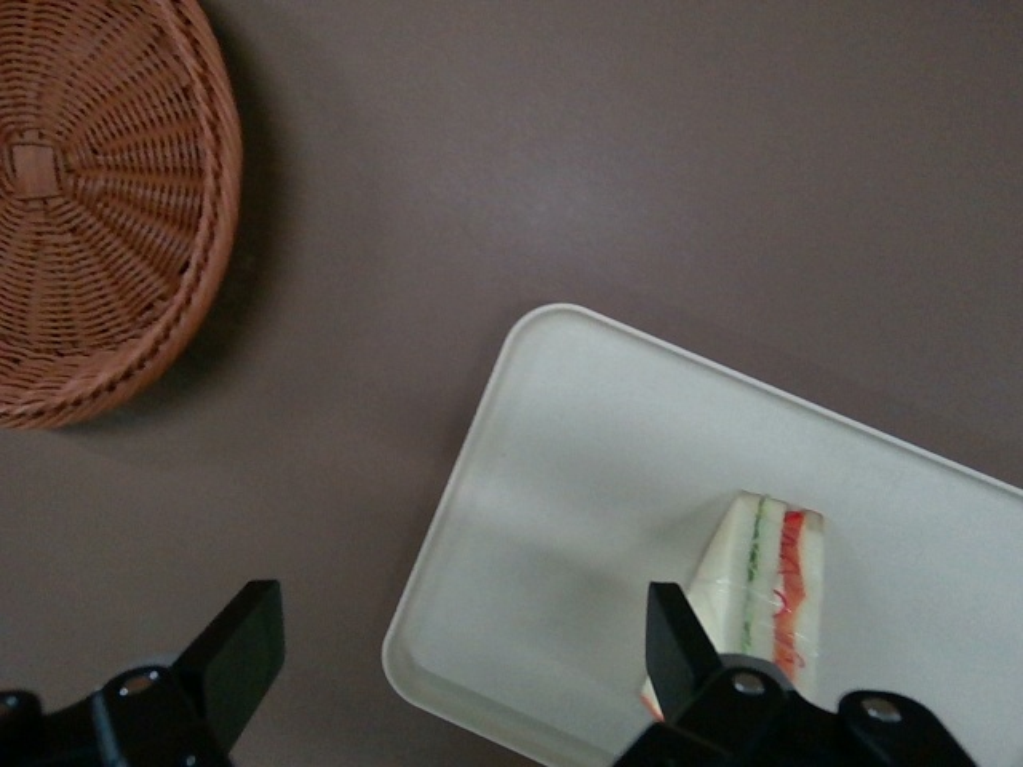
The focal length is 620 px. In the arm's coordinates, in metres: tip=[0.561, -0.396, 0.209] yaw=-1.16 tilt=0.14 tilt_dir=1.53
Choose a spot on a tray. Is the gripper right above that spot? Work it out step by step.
Tray: at (577, 478)
Spot straight below the gripper: (537, 445)
Offset right in the picture ≈ 0.024 m
Offset up in the picture ≈ -0.019 m
Picture right, in the arm's axes = (cos(yaw), sin(yaw)) = (cos(-1.16), sin(-1.16)) = (0.399, -0.917)
Picture up, in the arm's axes = (-sin(yaw), cos(yaw)) = (0.917, 0.399)
Move = offset right × picture right + offset up × picture up = 0.024 × (0.399, -0.917) + (-0.019) × (0.917, 0.399) = (-0.008, -0.030) m
Target = tip + move = (0.561, -0.396) + (-0.008, -0.030) = (0.553, -0.426) m
Length of the move = √((-0.008)² + (-0.030)²) = 0.031 m
Lined up (within 0.02 m)? 0.031 ≥ 0.02, so no
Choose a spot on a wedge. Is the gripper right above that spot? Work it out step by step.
Wedge: at (768, 577)
Spot straight below the gripper: (537, 445)
Offset right in the picture ≈ 0.121 m
Offset up in the picture ≈ -0.058 m
Picture right, in the arm's axes = (cos(yaw), sin(yaw)) = (cos(-1.16), sin(-1.16)) = (0.399, -0.917)
Picture up, in the arm's axes = (-sin(yaw), cos(yaw)) = (0.917, 0.399)
Move = offset right × picture right + offset up × picture up = 0.121 × (0.399, -0.917) + (-0.058) × (0.917, 0.399) = (-0.005, -0.134) m
Target = tip + move = (0.561, -0.396) + (-0.005, -0.134) = (0.556, -0.530) m
Length of the move = √((-0.005)² + (-0.134)²) = 0.134 m
Lined up (within 0.02 m)? 0.134 ≥ 0.02, so no
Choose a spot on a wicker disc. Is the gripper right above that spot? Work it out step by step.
Wicker disc: at (96, 208)
Spot straight below the gripper: (537, 445)
Offset right in the picture ≈ -0.258 m
Offset up in the picture ≈ 0.141 m
Picture right, in the arm's axes = (cos(yaw), sin(yaw)) = (cos(-1.16), sin(-1.16)) = (0.399, -0.917)
Picture up, in the arm's axes = (-sin(yaw), cos(yaw)) = (0.917, 0.399)
Move = offset right × picture right + offset up × picture up = -0.258 × (0.399, -0.917) + 0.141 × (0.917, 0.399) = (0.026, 0.293) m
Target = tip + move = (0.561, -0.396) + (0.026, 0.293) = (0.587, -0.103) m
Length of the move = √(0.026² + 0.293²) = 0.294 m
Lined up (within 0.02 m)? 0.294 ≥ 0.02, so no
